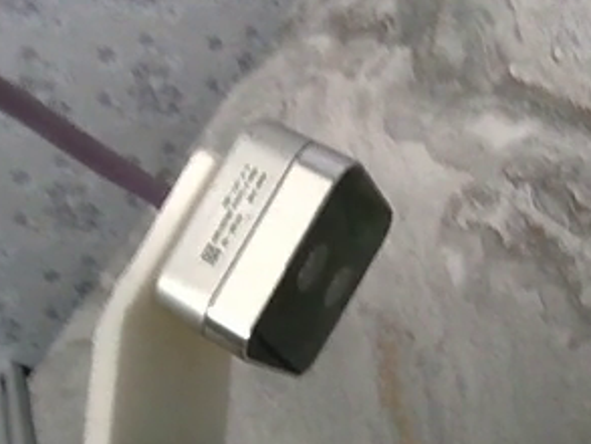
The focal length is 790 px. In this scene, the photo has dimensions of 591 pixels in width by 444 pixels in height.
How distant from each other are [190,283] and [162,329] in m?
0.012

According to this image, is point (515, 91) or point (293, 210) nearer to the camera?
point (293, 210)

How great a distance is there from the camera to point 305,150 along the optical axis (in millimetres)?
147

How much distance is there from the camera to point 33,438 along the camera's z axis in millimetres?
536

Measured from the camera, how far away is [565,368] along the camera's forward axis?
24.2cm

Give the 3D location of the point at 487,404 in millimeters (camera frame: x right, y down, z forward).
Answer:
(64, 61, 258)

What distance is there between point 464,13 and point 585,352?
8.42 inches

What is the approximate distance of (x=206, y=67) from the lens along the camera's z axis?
0.647 metres

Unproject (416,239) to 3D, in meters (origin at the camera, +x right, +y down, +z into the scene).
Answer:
(0.051, 0.007, 0.332)

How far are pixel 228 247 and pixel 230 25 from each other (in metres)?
0.527

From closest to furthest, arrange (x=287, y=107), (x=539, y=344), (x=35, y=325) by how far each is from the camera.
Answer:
(x=539, y=344)
(x=287, y=107)
(x=35, y=325)

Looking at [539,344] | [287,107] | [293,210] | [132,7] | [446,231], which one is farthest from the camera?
[132,7]

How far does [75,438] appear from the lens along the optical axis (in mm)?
485

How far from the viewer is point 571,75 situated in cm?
31.0

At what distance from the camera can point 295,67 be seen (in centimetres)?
52.2

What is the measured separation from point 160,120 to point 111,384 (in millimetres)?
524

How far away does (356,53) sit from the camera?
0.465m

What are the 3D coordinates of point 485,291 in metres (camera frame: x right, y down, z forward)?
(0.070, 0.026, 0.286)

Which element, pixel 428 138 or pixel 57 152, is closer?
pixel 428 138

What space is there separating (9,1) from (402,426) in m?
0.449

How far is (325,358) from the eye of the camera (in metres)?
0.337

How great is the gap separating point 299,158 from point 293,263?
2.0cm

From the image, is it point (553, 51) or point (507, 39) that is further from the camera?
point (507, 39)
